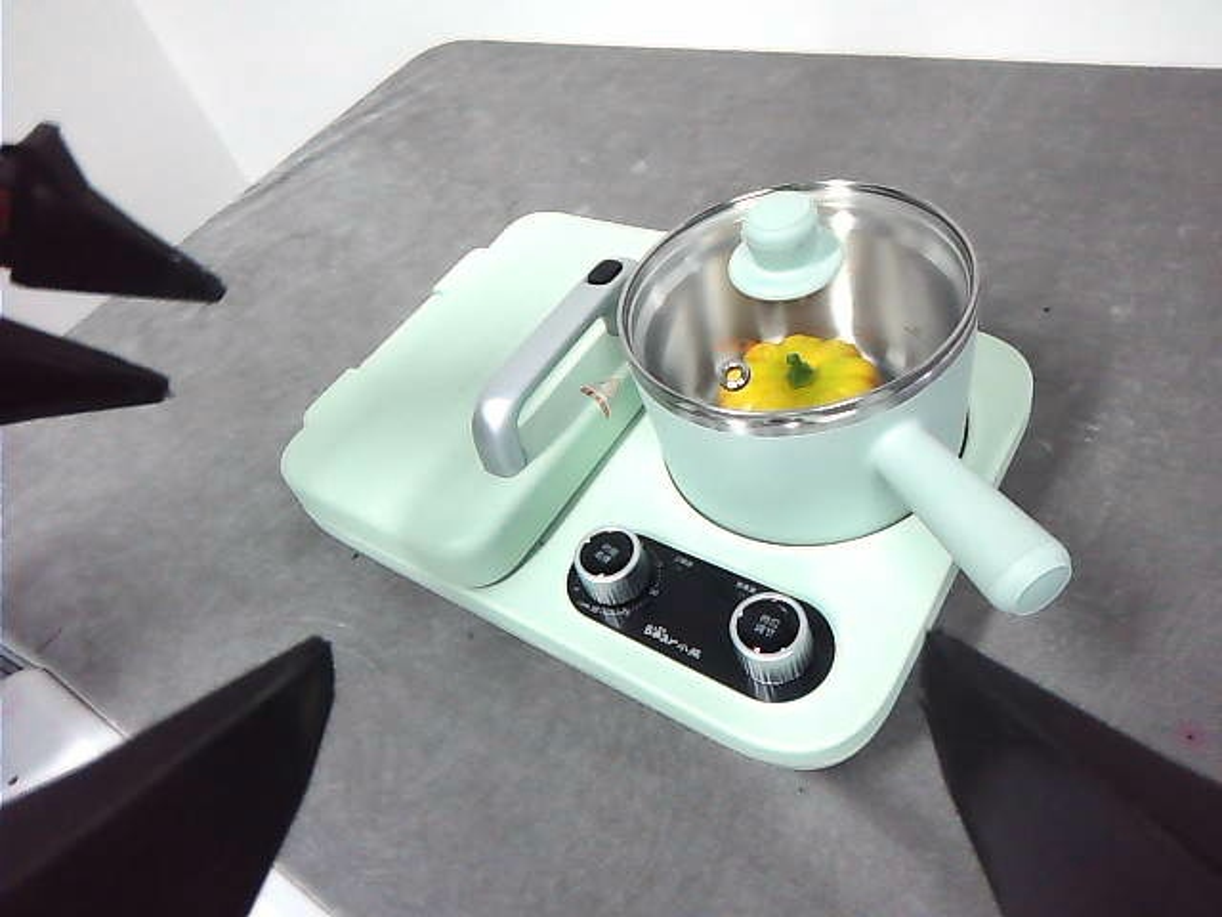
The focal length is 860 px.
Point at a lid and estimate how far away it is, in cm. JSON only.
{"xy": [854, 262], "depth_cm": 40.2}
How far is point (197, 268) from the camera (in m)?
0.292
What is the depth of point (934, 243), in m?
0.385
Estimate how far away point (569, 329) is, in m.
0.442
